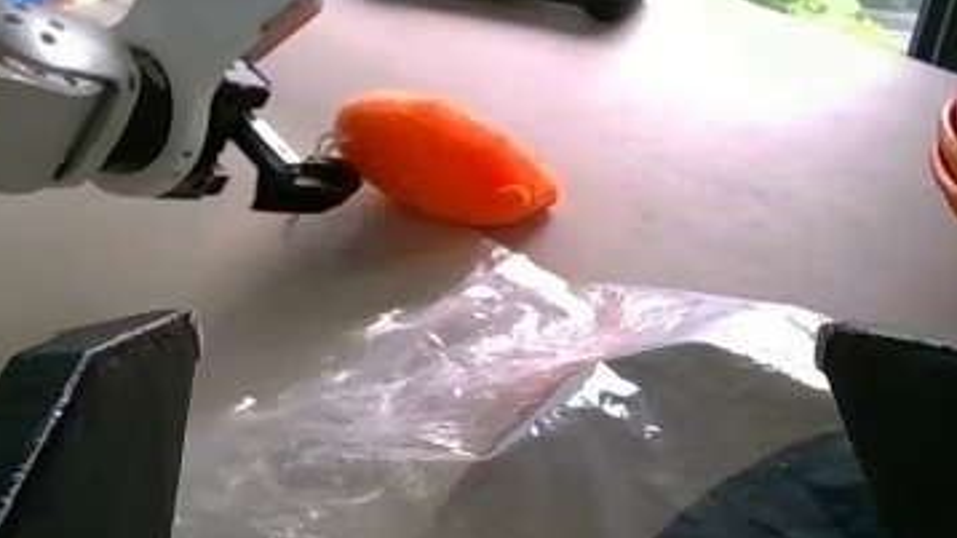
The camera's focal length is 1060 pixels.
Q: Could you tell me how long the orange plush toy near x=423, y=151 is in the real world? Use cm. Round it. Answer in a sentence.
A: The true length of the orange plush toy near x=423, y=151, not its pixel size, is 9 cm.
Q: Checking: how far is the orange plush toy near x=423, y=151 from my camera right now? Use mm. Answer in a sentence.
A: The camera sees the orange plush toy near x=423, y=151 at a depth of 461 mm.
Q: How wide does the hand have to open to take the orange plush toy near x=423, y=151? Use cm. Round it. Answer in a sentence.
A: The real width of the orange plush toy near x=423, y=151 is roughly 5 cm.
